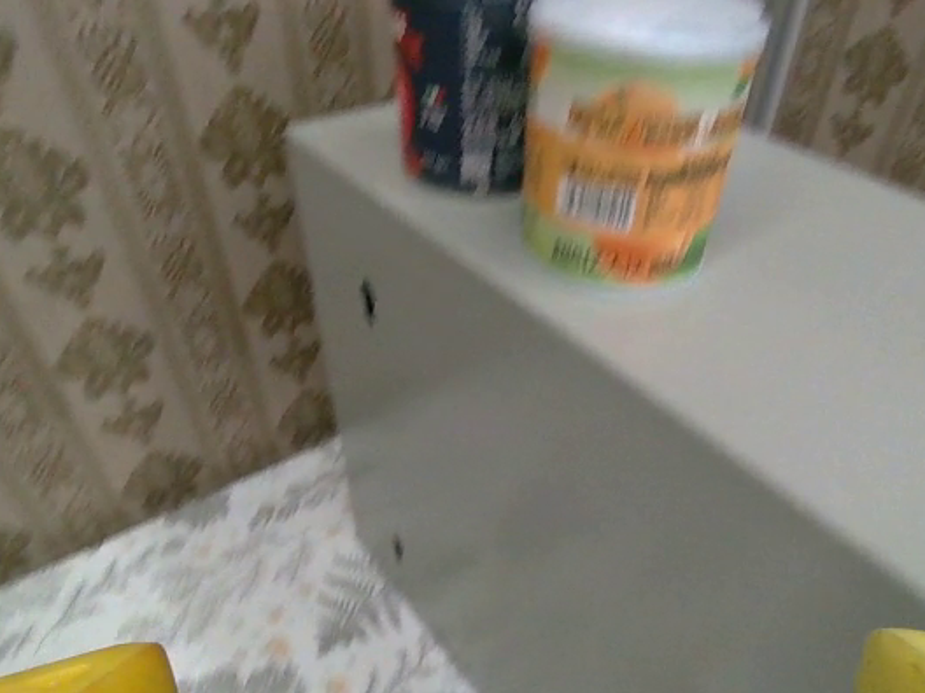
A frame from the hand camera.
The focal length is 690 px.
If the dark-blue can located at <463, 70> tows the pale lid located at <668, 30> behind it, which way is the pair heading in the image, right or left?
left

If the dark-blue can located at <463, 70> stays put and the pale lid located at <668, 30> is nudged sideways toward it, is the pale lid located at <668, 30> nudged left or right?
left

